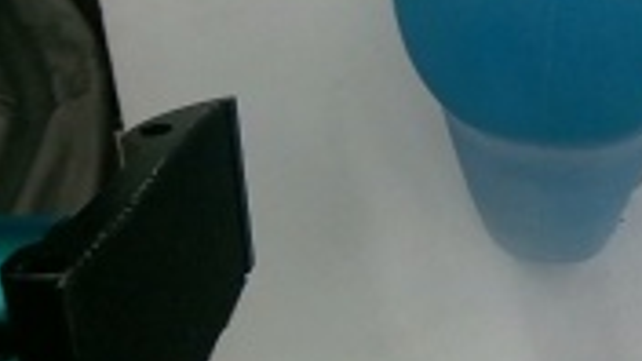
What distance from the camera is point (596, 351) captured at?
0.242 m

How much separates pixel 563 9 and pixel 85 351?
6.1 cm

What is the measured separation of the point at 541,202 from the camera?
153 mm

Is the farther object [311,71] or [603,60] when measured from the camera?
[311,71]

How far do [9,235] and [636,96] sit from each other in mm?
72

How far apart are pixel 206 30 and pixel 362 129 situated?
7.2cm

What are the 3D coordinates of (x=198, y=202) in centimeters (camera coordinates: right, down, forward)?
(-1.3, 0.2, 9.6)

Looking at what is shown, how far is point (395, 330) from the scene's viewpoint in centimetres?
26.1

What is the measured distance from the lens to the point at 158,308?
0.086 meters

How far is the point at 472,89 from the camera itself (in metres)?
0.102

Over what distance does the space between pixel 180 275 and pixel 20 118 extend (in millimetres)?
291

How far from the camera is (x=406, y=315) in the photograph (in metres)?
0.261

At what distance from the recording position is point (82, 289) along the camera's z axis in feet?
0.238

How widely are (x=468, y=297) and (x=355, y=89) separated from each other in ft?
0.268

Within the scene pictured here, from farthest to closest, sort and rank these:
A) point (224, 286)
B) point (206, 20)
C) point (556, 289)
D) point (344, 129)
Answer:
point (206, 20)
point (344, 129)
point (556, 289)
point (224, 286)

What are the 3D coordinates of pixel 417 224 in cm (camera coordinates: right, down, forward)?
(3.3, 1.4, 26.6)

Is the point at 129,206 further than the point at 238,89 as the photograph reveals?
No

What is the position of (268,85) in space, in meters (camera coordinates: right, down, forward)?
(-0.018, -0.034, 0.290)

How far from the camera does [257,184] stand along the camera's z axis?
0.284 metres

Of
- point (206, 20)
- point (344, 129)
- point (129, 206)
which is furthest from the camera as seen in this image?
point (206, 20)

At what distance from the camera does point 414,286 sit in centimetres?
26.2
